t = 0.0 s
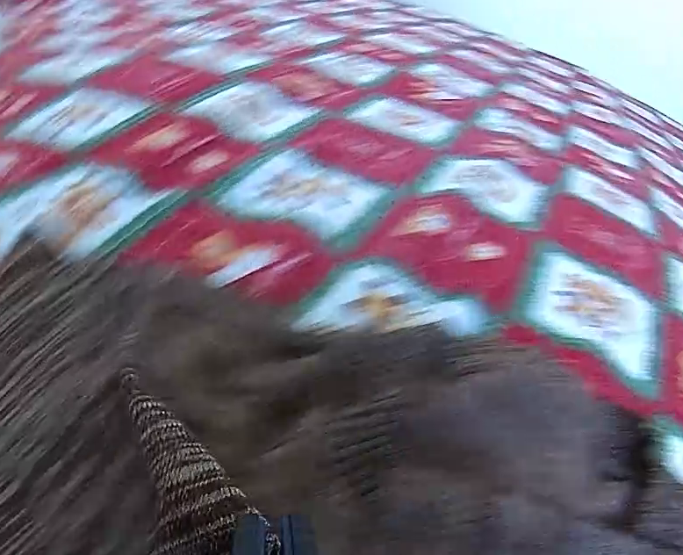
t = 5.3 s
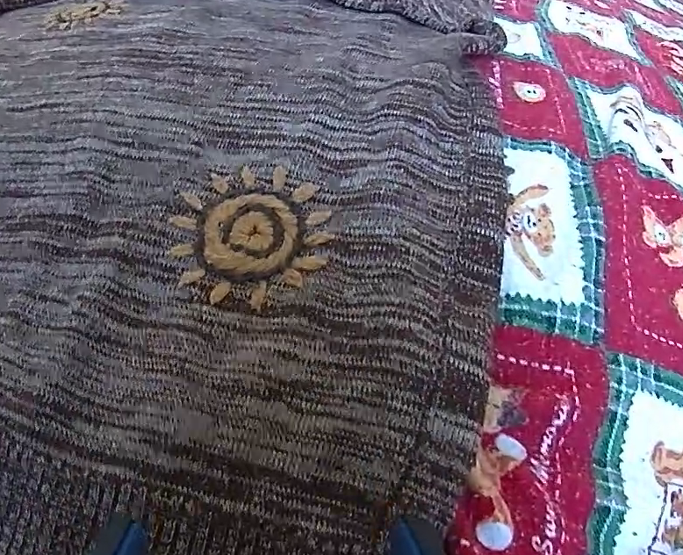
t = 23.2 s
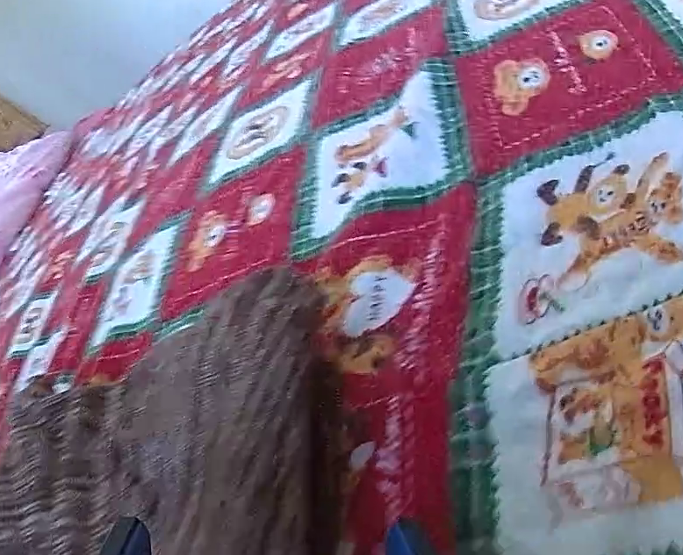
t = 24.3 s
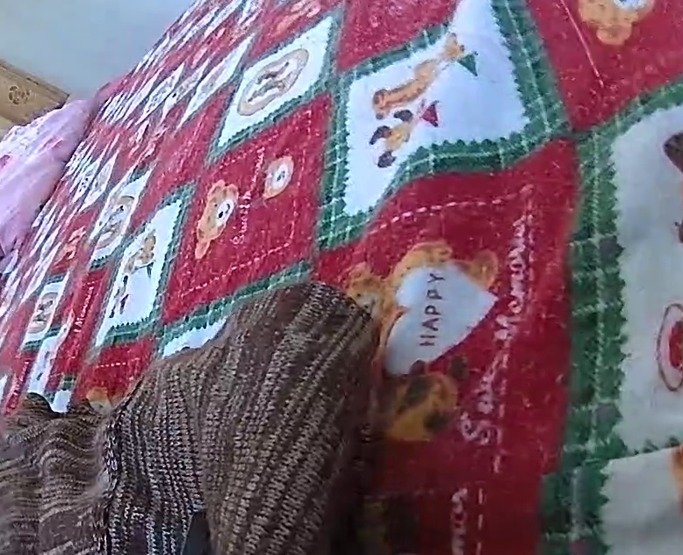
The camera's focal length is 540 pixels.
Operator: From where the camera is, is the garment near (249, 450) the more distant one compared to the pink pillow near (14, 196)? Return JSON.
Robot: {"answer": false}
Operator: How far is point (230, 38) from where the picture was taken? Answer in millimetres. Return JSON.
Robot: {"answer_mm": 457}
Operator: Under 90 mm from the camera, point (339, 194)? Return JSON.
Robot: {"answer": false}
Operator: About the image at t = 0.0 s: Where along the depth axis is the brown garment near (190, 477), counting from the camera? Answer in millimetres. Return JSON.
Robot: {"answer_mm": 133}
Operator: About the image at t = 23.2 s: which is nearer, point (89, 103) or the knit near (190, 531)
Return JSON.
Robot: {"answer": "knit near (190, 531)"}
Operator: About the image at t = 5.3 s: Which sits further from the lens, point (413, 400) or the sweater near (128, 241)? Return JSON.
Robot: {"answer": "sweater near (128, 241)"}
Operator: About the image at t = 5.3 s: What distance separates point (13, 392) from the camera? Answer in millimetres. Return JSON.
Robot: {"answer_mm": 136}
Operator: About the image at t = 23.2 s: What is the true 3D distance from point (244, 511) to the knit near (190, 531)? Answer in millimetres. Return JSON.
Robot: {"answer_mm": 18}
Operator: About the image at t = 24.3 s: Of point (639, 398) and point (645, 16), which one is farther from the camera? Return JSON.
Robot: {"answer": "point (645, 16)"}
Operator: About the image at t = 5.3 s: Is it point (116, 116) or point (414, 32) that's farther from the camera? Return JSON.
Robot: {"answer": "point (414, 32)"}
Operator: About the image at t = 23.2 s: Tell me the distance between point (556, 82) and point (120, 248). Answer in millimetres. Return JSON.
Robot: {"answer_mm": 348}
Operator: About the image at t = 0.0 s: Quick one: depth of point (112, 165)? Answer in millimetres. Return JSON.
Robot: {"answer_mm": 306}
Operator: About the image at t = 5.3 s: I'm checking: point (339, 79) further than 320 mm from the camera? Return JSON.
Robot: {"answer": false}
